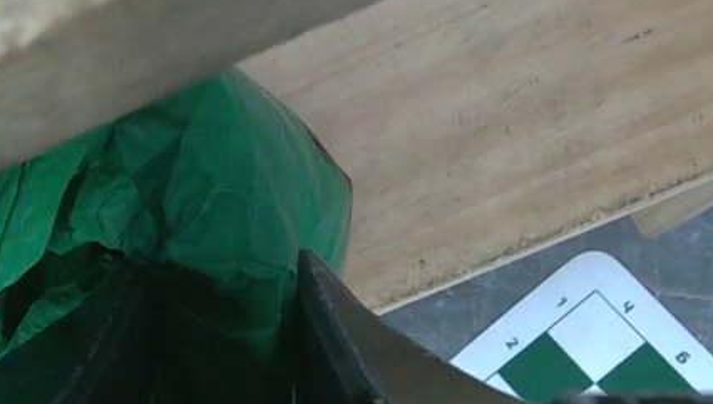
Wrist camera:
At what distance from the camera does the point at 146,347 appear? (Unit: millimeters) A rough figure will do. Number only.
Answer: 121
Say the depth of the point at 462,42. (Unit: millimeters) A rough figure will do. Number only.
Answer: 260
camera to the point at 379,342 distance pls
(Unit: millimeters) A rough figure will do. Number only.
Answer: 97
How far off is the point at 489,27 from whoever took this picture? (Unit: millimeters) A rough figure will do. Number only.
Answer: 261
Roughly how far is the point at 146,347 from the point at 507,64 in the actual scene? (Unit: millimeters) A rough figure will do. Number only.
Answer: 176
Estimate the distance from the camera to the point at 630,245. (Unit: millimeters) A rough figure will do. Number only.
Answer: 453
